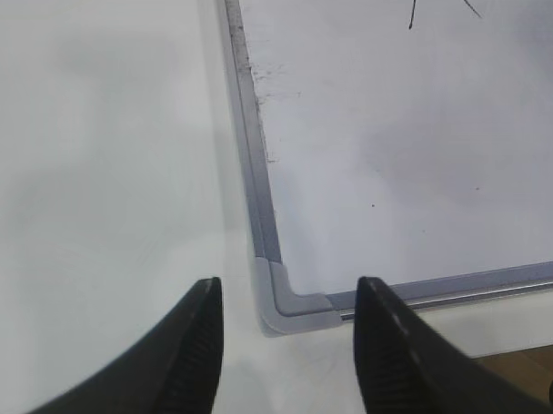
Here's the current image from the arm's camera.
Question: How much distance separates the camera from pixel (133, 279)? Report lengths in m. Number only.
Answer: 0.280

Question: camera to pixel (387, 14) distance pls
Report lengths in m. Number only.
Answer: 0.357

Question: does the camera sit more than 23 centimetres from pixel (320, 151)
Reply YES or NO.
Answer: YES

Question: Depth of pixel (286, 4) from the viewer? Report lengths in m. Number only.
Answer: 0.355

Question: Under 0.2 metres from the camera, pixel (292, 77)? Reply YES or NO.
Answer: NO

